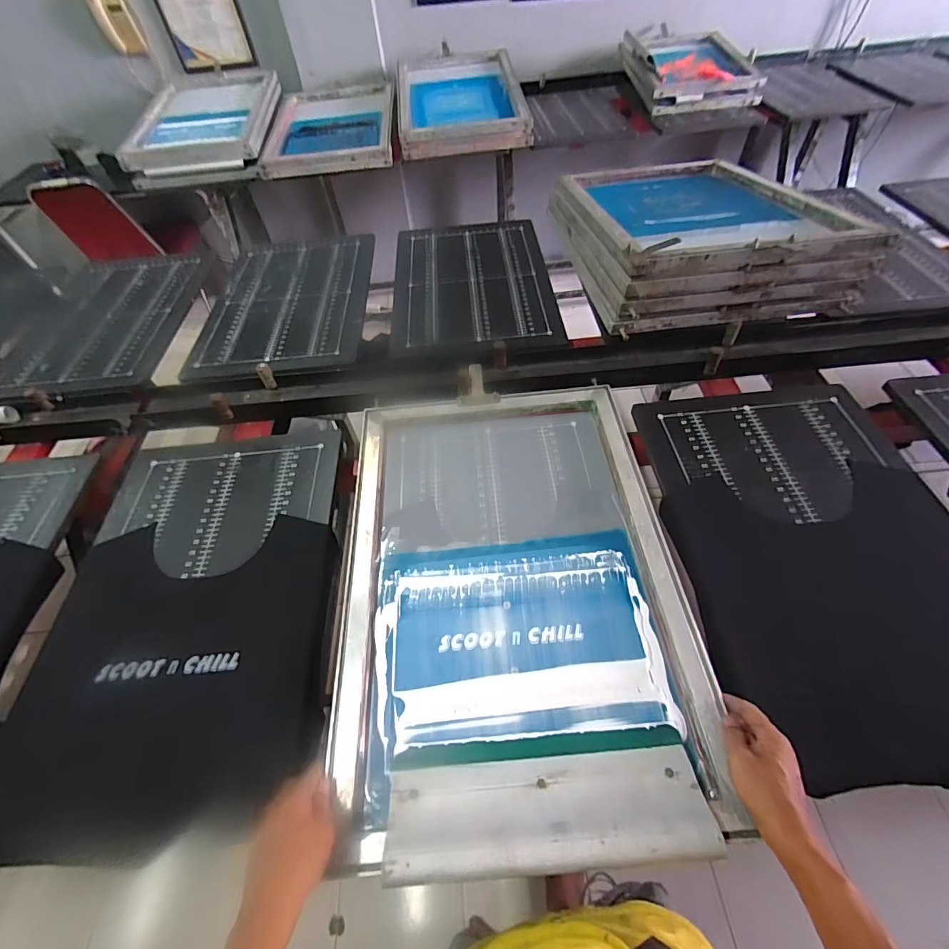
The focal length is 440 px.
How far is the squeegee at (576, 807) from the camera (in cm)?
47.2
